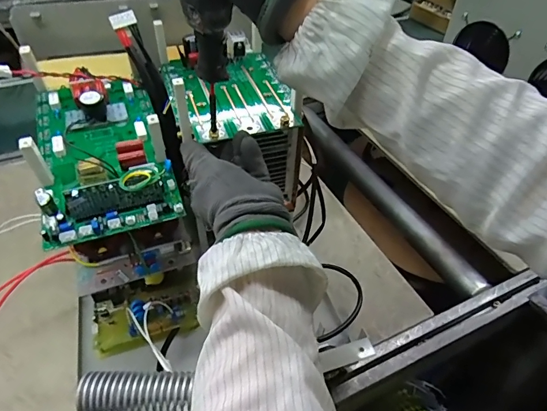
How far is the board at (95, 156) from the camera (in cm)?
41.0
